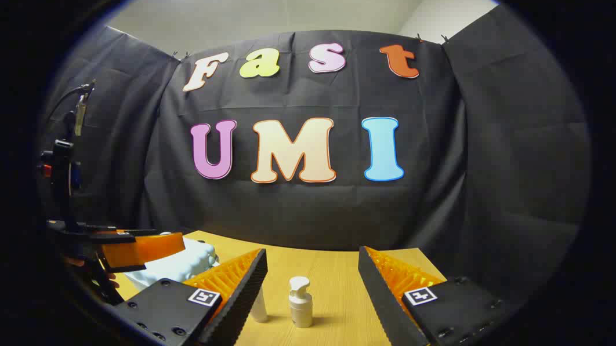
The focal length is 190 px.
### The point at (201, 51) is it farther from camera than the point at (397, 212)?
Yes.

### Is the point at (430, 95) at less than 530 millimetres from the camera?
No.

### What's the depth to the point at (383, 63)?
Approx. 775 millimetres.

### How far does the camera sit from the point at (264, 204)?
Approx. 797 millimetres.

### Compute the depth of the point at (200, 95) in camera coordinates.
Approx. 922 millimetres.

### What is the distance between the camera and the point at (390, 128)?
Approx. 735 millimetres.

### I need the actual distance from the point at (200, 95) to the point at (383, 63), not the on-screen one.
Approx. 1096 millimetres.

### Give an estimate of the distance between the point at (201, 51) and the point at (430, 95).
Approx. 1696 millimetres.

